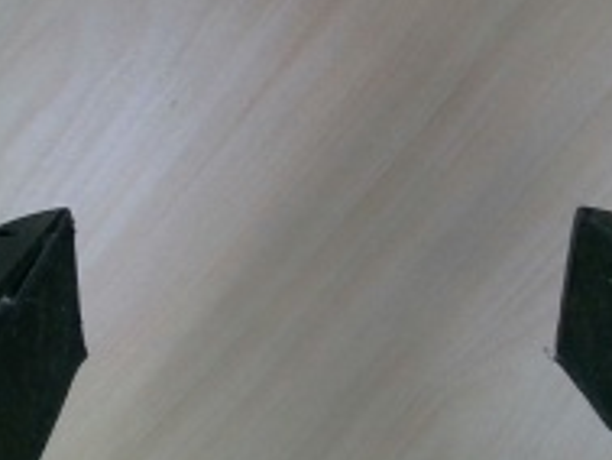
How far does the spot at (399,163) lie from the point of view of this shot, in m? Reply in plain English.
The range from the camera to the spot at (399,163) is 0.23 m.
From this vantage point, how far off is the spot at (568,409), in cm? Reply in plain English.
The spot at (568,409) lies at roughly 24 cm from the camera.
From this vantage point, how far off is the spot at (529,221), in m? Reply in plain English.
From the viewpoint of this photo, the spot at (529,221) is 0.23 m away.
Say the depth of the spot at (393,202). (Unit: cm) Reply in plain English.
The camera sees the spot at (393,202) at a depth of 23 cm.
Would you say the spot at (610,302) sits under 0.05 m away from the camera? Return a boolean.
False
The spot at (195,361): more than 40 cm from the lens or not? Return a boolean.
False
